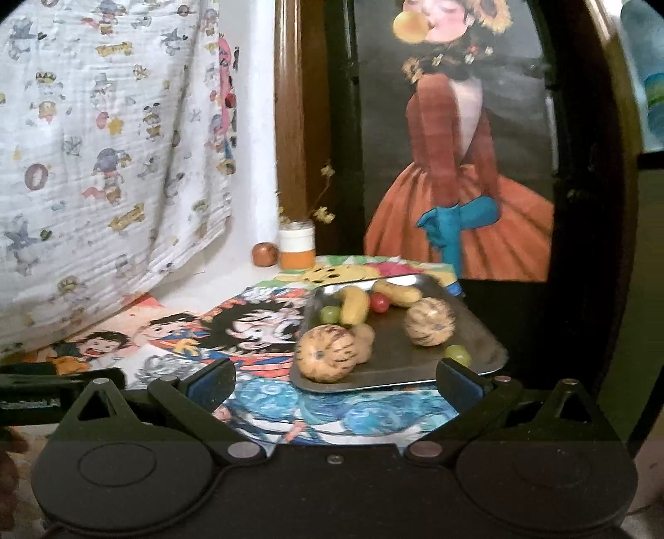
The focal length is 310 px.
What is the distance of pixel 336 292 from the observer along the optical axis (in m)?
0.46

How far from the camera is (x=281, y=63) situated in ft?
2.08

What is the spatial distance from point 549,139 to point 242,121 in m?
0.86

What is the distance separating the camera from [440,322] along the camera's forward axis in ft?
0.96

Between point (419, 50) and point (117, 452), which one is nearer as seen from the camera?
point (117, 452)

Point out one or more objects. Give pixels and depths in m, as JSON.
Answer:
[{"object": "red tomato", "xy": [378, 302], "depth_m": 0.401}, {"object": "metal tray", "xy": [399, 365], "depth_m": 0.286}, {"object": "small brown fruit", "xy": [365, 338], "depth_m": 0.305}]

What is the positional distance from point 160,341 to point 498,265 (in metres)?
0.87

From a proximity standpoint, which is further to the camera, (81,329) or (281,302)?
(281,302)

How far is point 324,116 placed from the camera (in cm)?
80.9

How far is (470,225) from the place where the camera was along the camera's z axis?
82.6 centimetres

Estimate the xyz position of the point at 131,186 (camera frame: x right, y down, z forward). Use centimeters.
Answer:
(-30.4, -14.8, 37.6)

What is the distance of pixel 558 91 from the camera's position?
614 mm

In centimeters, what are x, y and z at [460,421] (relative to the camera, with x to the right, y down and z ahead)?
(3.0, 3.2, 6.4)

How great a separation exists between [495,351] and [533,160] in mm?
750

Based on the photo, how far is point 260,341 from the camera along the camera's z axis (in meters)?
0.35

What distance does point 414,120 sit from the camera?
0.78 m

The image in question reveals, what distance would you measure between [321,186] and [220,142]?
321 mm
